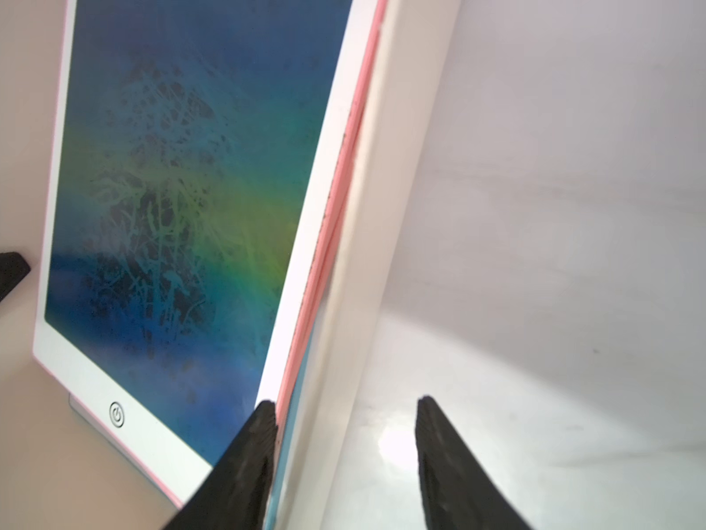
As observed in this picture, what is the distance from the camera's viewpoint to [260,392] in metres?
0.115

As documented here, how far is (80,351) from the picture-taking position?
0.550ft

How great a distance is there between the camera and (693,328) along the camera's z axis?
0.308 feet

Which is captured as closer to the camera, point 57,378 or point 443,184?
point 443,184

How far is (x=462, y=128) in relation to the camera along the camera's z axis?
0.373 ft

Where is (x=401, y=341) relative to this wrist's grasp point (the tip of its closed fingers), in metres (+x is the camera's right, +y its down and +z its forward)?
(0.023, -0.017, 0.033)

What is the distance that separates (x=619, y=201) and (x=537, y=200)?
2.3 cm

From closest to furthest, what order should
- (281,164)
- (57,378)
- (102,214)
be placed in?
(281,164)
(102,214)
(57,378)

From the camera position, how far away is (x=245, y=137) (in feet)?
0.363

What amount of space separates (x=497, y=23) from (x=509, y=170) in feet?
0.165

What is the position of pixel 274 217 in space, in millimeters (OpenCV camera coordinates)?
(-30, -17, 109)

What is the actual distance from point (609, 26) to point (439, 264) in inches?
3.55

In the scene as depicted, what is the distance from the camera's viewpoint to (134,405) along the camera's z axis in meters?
0.149

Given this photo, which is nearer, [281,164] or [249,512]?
[249,512]

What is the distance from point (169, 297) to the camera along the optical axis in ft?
0.441

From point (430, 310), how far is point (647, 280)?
0.224 ft

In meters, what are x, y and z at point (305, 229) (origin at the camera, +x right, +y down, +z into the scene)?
(-0.017, -0.012, 0.104)

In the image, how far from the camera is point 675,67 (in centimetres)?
9.1

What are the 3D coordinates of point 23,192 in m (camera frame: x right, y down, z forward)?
(-0.224, -0.046, 0.192)

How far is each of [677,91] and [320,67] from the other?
0.362 ft

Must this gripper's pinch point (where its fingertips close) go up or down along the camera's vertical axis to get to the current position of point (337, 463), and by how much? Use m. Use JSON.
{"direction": "down", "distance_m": 0.042}

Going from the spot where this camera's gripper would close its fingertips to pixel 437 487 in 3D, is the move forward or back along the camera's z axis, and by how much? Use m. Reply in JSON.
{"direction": "back", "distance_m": 0.021}

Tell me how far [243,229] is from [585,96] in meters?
0.128

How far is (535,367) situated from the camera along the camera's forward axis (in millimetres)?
111

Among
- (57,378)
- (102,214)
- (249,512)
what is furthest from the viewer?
(57,378)

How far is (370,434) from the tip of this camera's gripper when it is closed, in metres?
0.051

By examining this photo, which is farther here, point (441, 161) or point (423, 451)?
point (441, 161)
